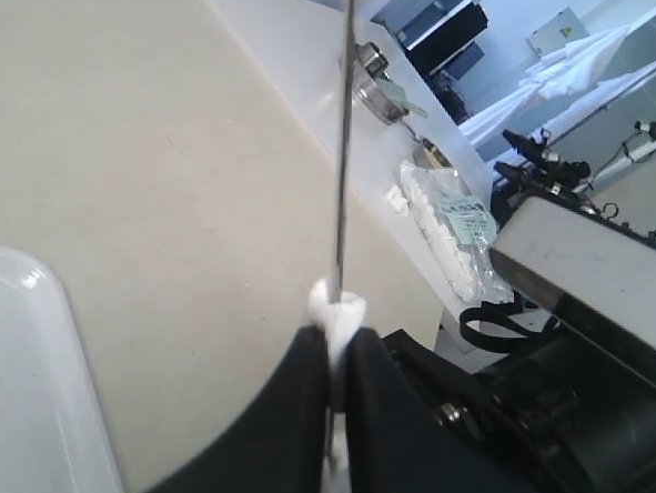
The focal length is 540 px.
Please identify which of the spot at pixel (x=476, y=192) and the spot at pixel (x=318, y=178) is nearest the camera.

spot at pixel (x=318, y=178)

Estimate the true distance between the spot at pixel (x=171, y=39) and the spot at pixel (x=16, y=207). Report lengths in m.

0.378

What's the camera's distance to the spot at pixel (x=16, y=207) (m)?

0.350

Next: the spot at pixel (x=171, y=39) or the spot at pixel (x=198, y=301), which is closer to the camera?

spot at pixel (x=198, y=301)

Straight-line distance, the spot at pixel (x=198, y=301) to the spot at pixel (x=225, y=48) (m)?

0.473

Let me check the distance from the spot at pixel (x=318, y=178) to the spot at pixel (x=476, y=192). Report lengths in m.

1.007

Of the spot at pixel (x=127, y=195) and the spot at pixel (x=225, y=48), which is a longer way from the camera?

spot at pixel (x=225, y=48)

